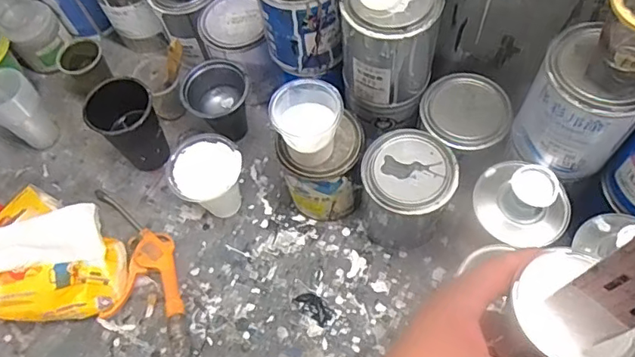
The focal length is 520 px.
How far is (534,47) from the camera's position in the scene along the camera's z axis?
1.971 feet

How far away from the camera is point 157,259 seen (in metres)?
0.70

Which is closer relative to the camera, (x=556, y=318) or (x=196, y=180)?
(x=556, y=318)

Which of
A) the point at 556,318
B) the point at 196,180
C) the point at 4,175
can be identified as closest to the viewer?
the point at 556,318

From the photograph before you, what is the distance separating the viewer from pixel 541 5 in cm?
55.5

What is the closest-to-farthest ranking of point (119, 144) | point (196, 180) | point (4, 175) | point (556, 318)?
point (556, 318) < point (196, 180) < point (119, 144) < point (4, 175)

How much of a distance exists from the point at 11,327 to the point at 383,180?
20.77 inches

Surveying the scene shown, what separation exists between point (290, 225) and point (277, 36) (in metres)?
0.26

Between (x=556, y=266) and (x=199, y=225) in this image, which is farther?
(x=199, y=225)

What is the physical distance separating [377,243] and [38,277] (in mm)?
430

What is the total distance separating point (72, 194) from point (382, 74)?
19.31 inches

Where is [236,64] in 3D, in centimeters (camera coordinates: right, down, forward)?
(-11.0, -15.6, 71.6)

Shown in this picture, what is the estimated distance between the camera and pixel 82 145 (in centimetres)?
81.5

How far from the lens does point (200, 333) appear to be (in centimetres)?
66.9

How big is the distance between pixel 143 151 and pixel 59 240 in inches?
6.35

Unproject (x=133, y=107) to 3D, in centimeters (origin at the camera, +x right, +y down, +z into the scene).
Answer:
(-26.3, -10.2, 74.8)

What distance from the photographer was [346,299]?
0.67m

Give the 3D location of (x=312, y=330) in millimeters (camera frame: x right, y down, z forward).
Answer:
(-6, 191, 659)

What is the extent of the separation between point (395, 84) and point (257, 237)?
284 millimetres

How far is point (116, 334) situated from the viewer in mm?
680

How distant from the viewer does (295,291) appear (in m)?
0.68

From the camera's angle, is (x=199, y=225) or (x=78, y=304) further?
(x=199, y=225)

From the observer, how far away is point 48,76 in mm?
875
